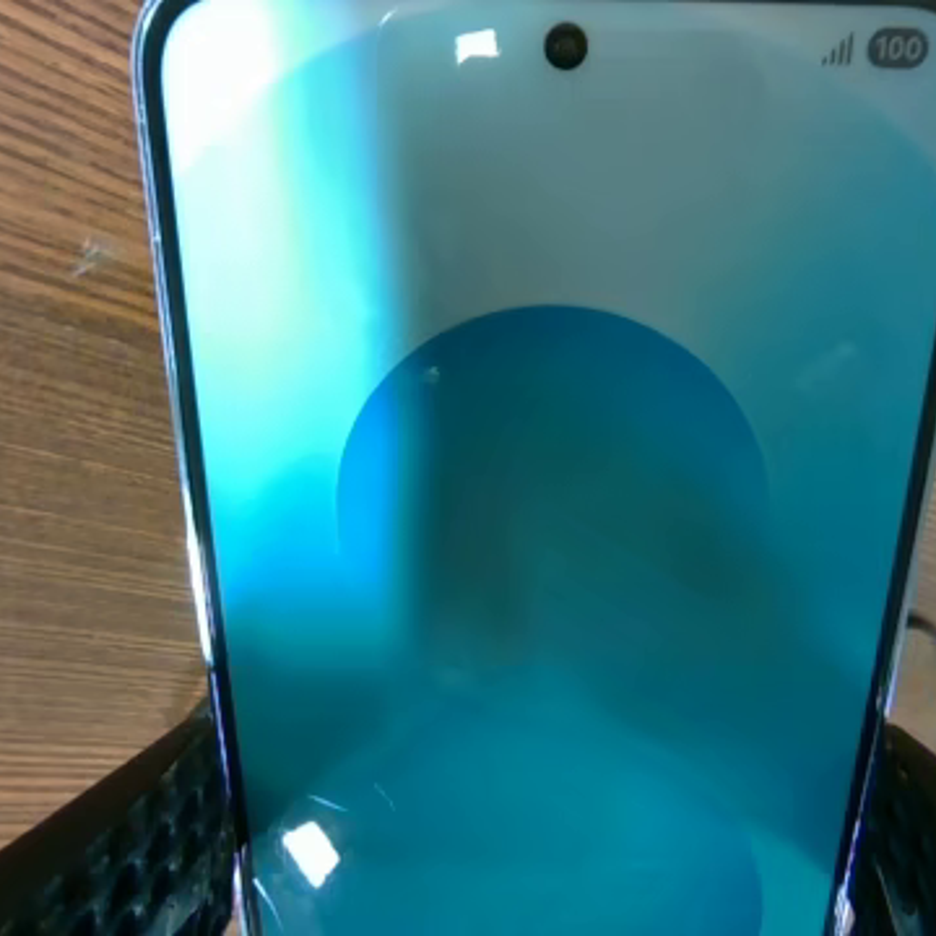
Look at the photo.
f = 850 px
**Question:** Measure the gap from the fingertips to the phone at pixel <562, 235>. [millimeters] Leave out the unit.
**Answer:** 59

